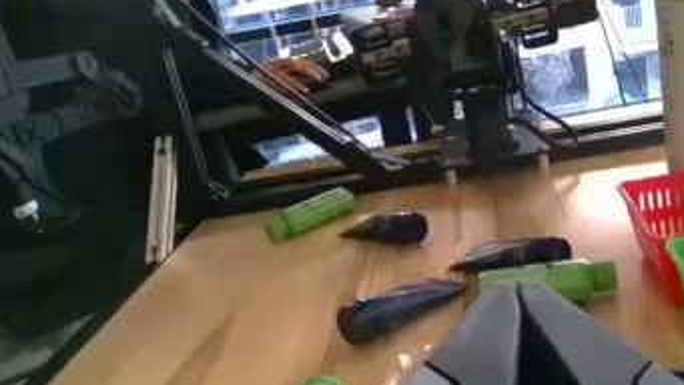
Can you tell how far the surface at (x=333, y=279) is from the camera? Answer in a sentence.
Looking through the camera, the surface at (x=333, y=279) is about 57.2 cm away.
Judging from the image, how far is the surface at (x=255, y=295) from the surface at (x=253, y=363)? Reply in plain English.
Straight-line distance, the surface at (x=255, y=295) to the surface at (x=253, y=363): 11.3 cm.
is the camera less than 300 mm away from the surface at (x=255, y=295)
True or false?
false
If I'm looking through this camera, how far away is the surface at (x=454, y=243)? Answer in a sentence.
The estimated depth of the surface at (x=454, y=243) from the camera is 57.8 cm.
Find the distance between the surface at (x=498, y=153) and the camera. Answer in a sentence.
The depth of the surface at (x=498, y=153) is 71.6 cm.
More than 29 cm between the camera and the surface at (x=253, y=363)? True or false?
true
